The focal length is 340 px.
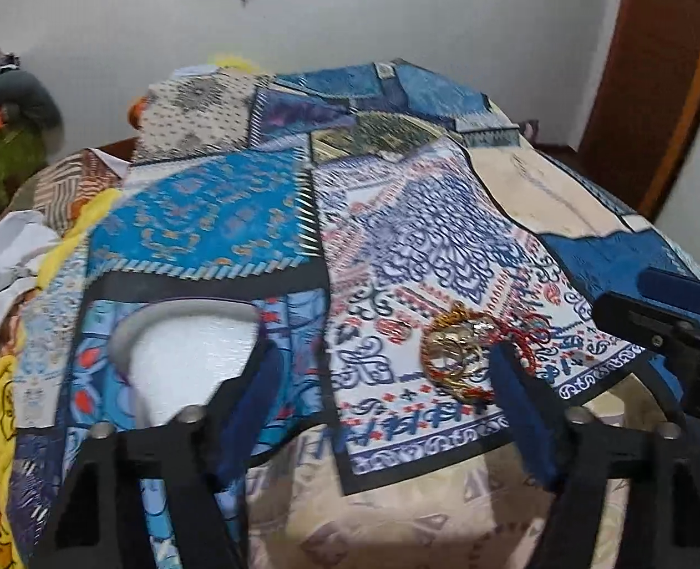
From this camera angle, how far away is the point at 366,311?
0.183 meters

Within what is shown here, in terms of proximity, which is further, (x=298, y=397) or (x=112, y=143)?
(x=112, y=143)

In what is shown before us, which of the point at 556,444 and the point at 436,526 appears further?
the point at 436,526

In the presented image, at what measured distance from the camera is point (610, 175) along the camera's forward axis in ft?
4.820

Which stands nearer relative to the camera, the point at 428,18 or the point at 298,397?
the point at 298,397

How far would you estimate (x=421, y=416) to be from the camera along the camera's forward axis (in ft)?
0.451

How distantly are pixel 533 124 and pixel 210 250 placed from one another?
1.713m

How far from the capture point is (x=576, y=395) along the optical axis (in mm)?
126

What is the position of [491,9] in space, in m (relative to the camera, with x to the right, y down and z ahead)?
(0.641, -1.305, 1.119)

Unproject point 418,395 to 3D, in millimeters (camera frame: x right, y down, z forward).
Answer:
(30, 51, 149)

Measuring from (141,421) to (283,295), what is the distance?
132mm

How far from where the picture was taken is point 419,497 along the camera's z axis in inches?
4.17

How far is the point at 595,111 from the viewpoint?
1.492 metres

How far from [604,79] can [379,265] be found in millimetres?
2210

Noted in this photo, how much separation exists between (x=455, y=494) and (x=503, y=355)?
56 millimetres

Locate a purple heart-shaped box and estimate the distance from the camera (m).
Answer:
(185,345), 0.179 m

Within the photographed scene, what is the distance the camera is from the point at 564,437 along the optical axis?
0.063 metres

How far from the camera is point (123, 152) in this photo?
2.492 ft

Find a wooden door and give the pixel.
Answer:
(657, 45)
